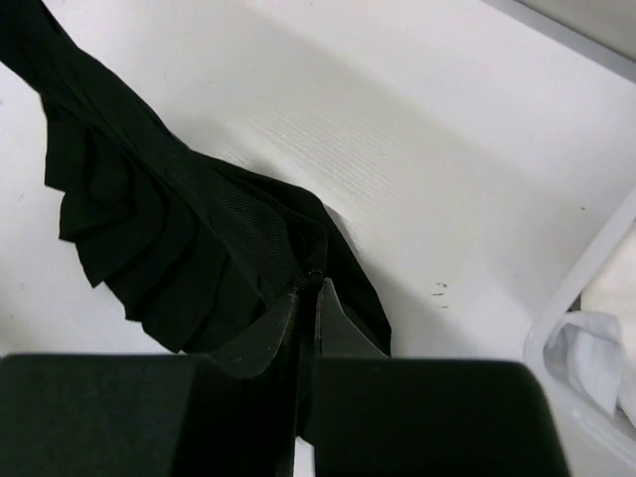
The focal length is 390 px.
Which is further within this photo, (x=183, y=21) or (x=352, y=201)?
(x=183, y=21)

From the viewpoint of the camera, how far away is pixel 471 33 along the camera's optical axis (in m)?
0.44

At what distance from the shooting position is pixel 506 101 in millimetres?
421

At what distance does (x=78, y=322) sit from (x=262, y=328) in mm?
490

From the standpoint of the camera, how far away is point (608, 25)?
0.40 m

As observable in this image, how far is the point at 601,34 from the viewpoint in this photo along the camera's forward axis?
0.41m

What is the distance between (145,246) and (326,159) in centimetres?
23.3

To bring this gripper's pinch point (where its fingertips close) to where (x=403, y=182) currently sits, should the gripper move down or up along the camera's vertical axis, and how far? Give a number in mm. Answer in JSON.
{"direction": "up", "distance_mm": 78}

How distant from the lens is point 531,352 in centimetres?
29.3

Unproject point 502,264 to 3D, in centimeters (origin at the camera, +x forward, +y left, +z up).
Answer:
(40.0, -18.1, -3.0)

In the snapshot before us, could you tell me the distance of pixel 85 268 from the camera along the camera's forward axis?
1.529 feet

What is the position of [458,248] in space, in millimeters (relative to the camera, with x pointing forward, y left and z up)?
(410, -138, -14)

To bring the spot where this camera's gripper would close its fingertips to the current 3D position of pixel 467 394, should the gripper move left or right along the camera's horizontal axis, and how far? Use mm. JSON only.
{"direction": "right", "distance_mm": 17}

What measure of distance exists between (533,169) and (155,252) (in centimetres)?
42.8

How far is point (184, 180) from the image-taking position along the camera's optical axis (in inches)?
7.60

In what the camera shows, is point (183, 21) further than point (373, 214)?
Yes

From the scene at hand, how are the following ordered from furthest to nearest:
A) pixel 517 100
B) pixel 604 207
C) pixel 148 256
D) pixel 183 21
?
pixel 183 21 > pixel 148 256 > pixel 517 100 > pixel 604 207

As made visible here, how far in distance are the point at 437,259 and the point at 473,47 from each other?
0.800 ft

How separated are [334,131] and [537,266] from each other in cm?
26.1

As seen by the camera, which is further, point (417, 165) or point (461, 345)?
point (417, 165)

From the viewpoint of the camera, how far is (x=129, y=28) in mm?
520

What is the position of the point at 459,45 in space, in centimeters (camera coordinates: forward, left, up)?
(43.8, -15.0, 21.6)

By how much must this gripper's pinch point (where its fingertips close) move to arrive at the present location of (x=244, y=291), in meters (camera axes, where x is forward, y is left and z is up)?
(0.263, 0.081, -0.040)

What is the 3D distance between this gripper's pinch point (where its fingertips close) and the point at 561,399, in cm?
24.7

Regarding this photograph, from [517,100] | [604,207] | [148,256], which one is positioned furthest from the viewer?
[148,256]

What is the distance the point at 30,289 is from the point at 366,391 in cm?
60.6

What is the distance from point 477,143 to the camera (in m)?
0.42
